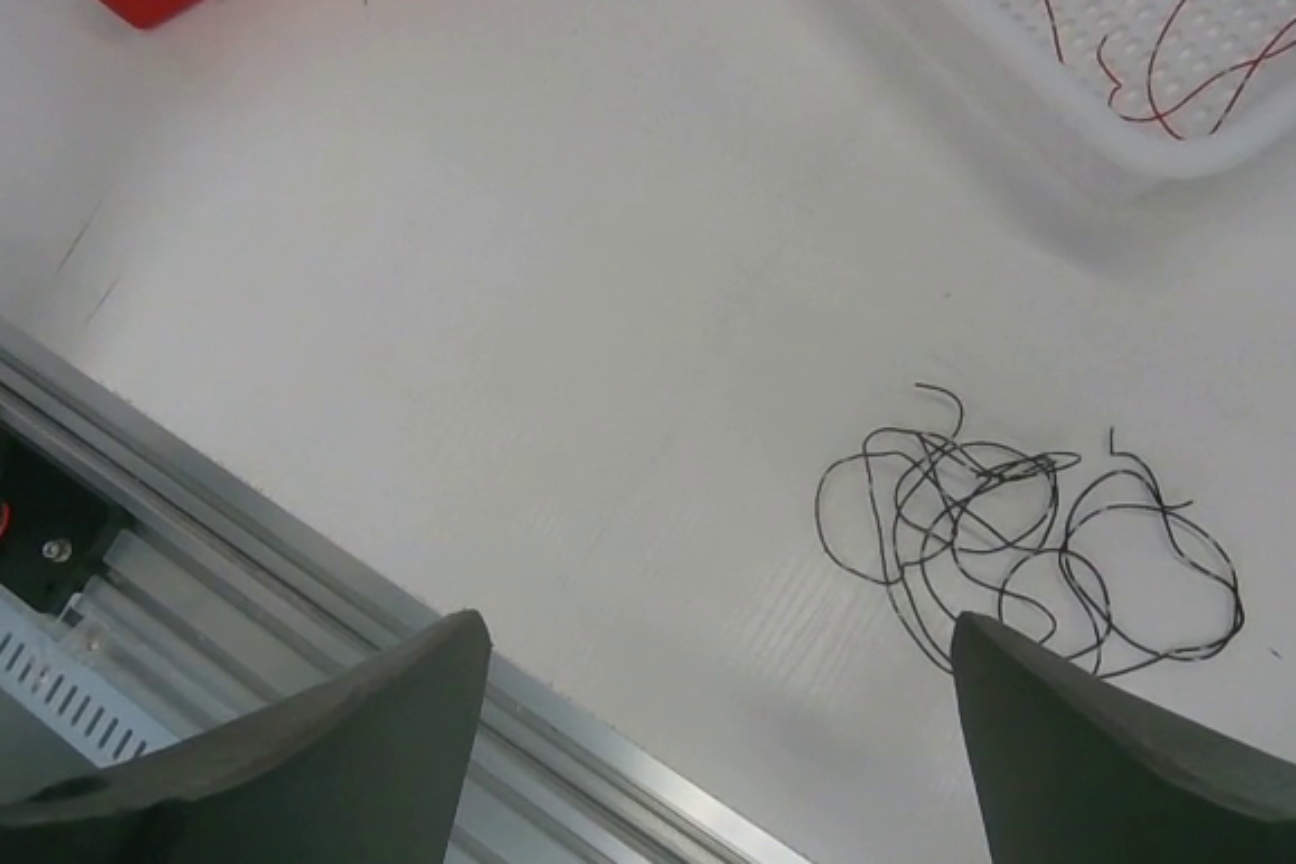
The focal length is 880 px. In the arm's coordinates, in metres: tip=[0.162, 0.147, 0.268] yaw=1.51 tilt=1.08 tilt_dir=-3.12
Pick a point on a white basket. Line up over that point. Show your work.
White basket: at (1115, 155)
Where the gripper would land: (812, 676)
Error right in the image ≈ 0.121 m
Error up in the image ≈ 0.180 m
Image right, in the arm's axes = (cos(yaw), sin(yaw)) = (cos(1.51), sin(1.51)) = (0.061, 0.998)
Image up, in the arm's axes = (-sin(yaw), cos(yaw)) = (-0.998, 0.061)
Move = error right × image right + error up × image up = 0.121 × (0.061, 0.998) + 0.180 × (-0.998, 0.061) = (-0.172, 0.132) m
Target = tip + move = (0.162, 0.147) + (-0.172, 0.132) = (-0.010, 0.279) m
Length of the move = √((-0.172)² + 0.132²) = 0.217 m
Already lined up (within 0.02 m)? 0.217 ≥ 0.02, so no
